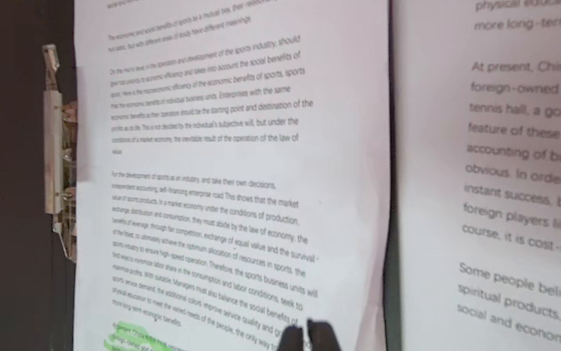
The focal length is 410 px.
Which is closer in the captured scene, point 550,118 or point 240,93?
point 550,118

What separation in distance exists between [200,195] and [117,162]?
0.073 meters

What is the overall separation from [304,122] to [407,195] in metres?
0.051

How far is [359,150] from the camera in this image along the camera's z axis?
0.157 metres

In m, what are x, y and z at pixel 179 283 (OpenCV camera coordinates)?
(-0.053, 0.051, 0.227)

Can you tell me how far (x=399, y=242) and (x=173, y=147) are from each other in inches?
5.03

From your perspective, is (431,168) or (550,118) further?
(431,168)

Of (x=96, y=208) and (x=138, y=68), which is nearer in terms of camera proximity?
(x=138, y=68)

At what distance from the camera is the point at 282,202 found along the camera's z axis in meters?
0.180

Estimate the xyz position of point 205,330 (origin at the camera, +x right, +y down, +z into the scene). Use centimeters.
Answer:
(-3.7, 7.0, 21.8)

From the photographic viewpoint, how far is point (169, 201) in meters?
0.227

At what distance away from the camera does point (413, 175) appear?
14.7 centimetres

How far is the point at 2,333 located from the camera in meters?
0.364

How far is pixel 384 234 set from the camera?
0.154 metres

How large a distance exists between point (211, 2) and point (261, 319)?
144 mm

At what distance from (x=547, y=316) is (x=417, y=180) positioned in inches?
2.14

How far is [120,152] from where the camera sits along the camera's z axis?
0.251 meters

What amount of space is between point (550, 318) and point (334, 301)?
0.244ft

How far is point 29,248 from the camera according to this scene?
32.9cm

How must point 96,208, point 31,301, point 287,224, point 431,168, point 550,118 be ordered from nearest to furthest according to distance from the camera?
point 550,118 → point 431,168 → point 287,224 → point 96,208 → point 31,301

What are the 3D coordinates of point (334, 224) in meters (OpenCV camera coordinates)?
(0.022, 0.018, 0.166)

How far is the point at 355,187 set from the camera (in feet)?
0.521

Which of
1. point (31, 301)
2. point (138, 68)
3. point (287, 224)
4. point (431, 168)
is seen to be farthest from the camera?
point (31, 301)
